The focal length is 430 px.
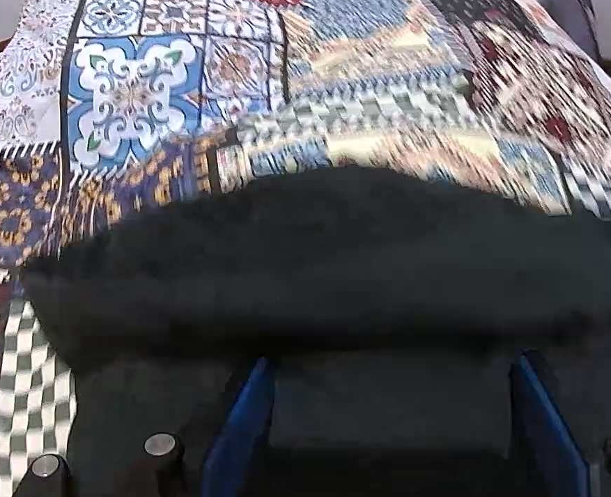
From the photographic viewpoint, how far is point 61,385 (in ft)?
0.745

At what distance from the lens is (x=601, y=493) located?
51mm

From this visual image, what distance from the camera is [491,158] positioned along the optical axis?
0.268 metres

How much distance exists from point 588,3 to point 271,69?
4.394 feet

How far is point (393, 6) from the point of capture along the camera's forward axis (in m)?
0.434

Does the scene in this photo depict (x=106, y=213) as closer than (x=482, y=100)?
Yes

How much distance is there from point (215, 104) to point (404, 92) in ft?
0.569

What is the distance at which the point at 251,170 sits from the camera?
26.8 centimetres

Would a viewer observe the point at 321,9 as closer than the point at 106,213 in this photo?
No

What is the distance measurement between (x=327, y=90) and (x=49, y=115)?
0.861 feet

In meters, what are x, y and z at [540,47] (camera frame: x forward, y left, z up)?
(0.404, -0.263, 0.240)

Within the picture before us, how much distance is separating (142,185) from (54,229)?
10.3cm

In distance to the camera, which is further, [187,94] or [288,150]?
[187,94]

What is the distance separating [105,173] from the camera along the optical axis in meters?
0.347

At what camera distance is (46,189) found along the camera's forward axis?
1.096 ft

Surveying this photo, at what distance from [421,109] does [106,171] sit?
281mm

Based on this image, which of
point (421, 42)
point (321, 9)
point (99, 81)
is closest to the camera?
point (99, 81)

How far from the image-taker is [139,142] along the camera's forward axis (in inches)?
13.98

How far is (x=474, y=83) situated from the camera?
354 mm

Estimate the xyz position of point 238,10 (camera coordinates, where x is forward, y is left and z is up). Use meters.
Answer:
(0.396, 0.081, 0.245)

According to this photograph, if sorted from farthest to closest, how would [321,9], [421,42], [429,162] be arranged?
1. [321,9]
2. [421,42]
3. [429,162]

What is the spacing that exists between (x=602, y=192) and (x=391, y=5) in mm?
321

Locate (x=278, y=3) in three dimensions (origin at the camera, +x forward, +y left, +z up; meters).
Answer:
(0.433, 0.043, 0.278)
